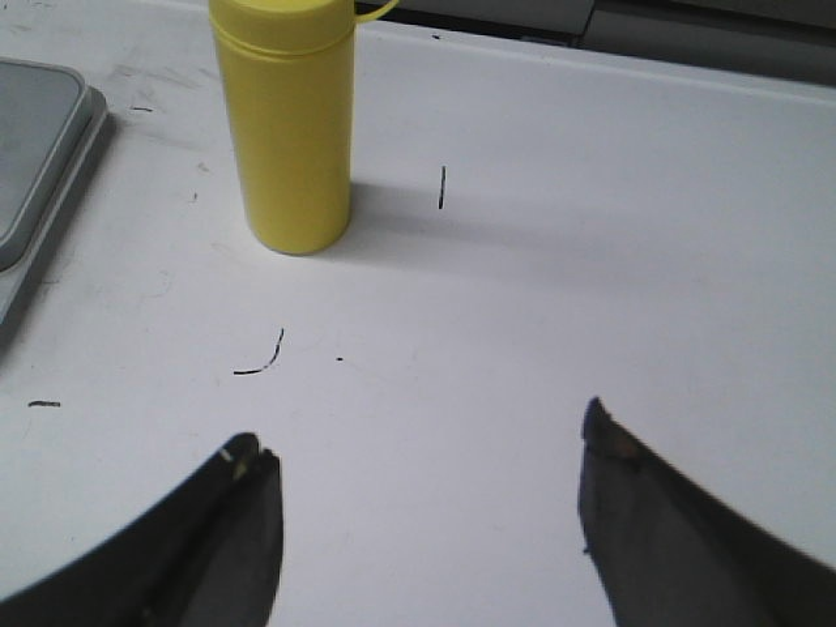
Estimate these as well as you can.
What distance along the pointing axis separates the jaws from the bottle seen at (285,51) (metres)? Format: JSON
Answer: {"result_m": 0.186}
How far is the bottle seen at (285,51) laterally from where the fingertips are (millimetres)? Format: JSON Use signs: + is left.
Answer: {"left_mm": 57}
